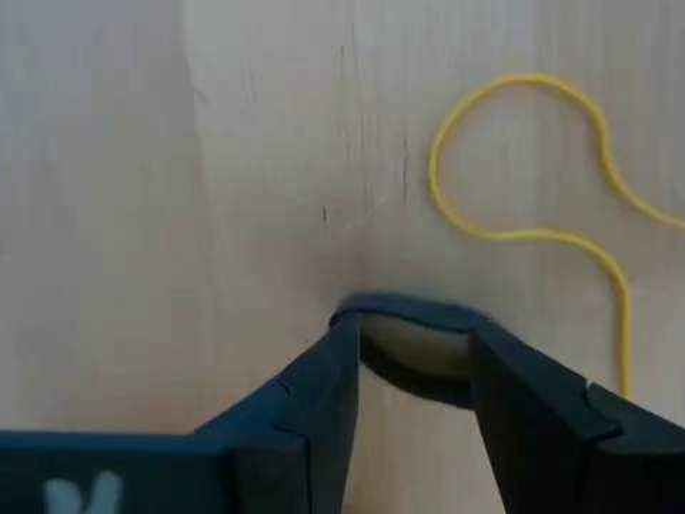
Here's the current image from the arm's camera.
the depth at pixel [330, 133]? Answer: About 0.127 m.
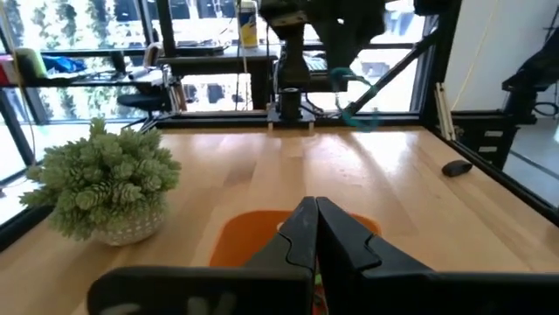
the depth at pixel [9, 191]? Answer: About 2.228 m.
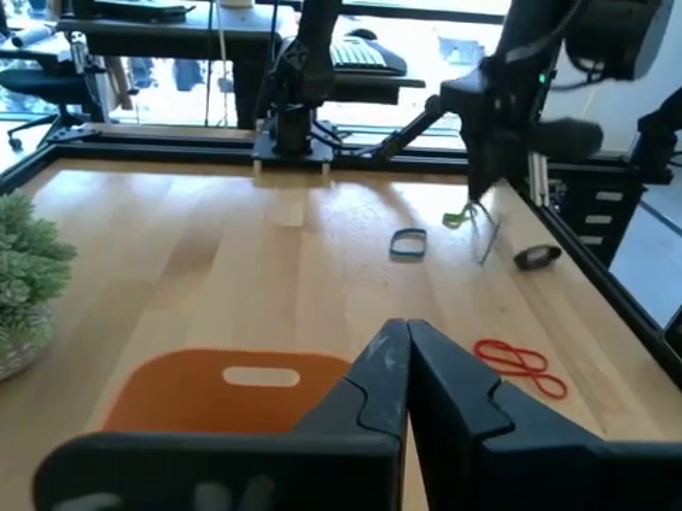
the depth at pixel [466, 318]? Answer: About 0.441 m.
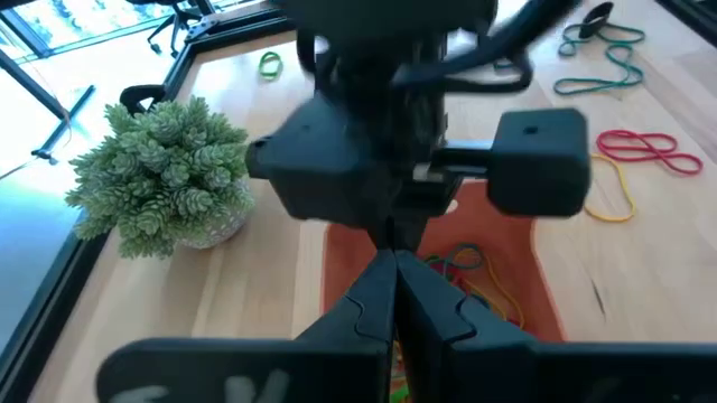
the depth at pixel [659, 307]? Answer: About 0.249 m.
